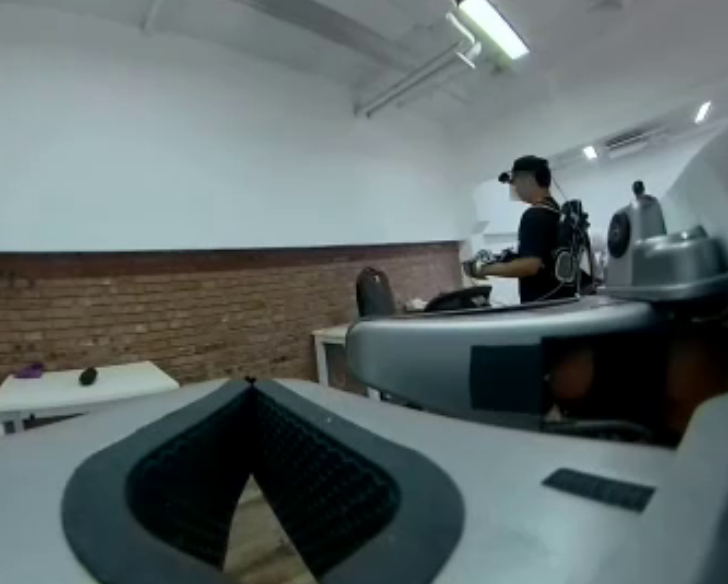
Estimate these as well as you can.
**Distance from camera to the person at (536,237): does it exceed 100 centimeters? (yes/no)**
Yes

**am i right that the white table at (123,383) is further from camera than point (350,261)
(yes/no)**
No

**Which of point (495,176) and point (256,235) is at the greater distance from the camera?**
Point (495,176)

